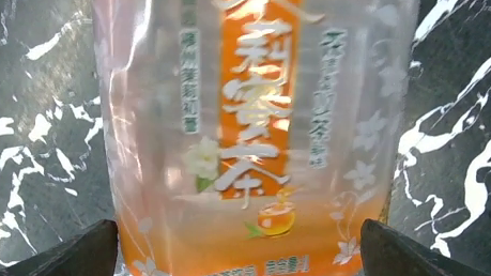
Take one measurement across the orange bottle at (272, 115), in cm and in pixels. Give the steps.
True size ≈ 9.5 cm
Edge pixels: (103, 115), (401, 115)
Size in pixels = 401 - 103 = 298 px
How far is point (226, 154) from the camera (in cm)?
12.3
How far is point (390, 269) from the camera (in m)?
0.119
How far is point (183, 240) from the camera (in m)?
0.132
